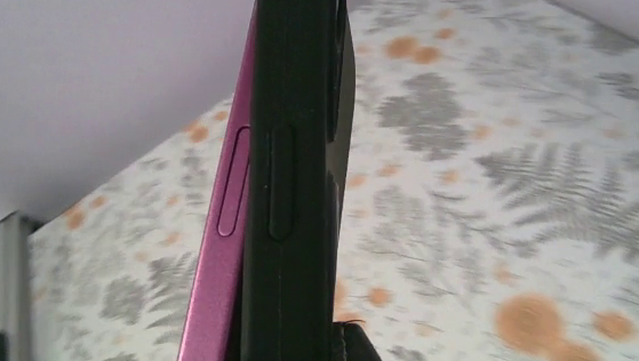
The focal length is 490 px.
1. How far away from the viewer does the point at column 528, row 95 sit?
about 487 mm
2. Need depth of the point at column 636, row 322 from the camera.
about 339 mm
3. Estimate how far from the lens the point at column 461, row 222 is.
about 435 mm
